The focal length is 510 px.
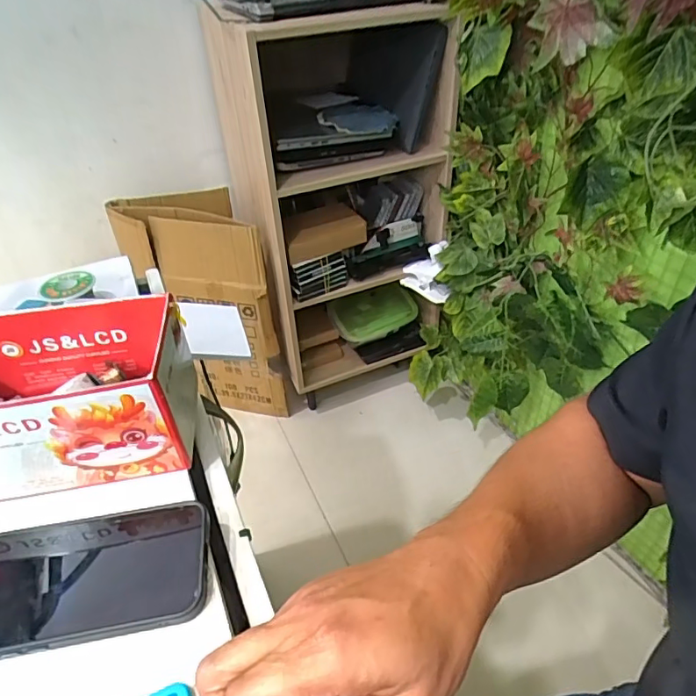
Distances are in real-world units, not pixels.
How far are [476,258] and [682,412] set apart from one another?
0.82m

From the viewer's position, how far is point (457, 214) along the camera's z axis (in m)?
1.07

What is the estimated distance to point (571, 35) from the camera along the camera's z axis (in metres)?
0.50

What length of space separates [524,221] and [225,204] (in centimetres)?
70.3

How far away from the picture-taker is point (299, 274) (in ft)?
3.64

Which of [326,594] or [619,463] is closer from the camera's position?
[326,594]

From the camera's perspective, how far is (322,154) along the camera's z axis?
1006 millimetres

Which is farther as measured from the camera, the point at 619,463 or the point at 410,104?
the point at 410,104

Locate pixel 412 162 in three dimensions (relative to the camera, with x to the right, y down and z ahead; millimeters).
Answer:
(134, -384, 1059)

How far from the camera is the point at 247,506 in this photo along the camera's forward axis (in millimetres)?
1182

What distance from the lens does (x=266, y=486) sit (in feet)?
4.04

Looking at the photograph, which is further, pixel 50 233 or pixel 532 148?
pixel 50 233

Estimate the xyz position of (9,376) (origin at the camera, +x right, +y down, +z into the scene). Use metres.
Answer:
(-0.265, 0.023, 0.407)

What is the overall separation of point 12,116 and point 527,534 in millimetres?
1352

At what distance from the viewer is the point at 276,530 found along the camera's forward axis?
3.698 ft

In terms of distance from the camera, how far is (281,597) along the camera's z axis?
3.370 ft

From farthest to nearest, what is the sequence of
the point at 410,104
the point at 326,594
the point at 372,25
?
1. the point at 410,104
2. the point at 372,25
3. the point at 326,594

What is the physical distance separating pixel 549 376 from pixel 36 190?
1266 mm

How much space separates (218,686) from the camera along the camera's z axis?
23.4 centimetres

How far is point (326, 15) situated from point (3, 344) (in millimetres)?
773

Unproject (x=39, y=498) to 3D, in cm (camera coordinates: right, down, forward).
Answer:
(-21.3, 10.4, 36.1)

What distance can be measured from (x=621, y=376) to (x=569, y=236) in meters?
0.53

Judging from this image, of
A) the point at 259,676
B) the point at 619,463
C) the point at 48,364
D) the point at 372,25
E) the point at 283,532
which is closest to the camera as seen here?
the point at 259,676
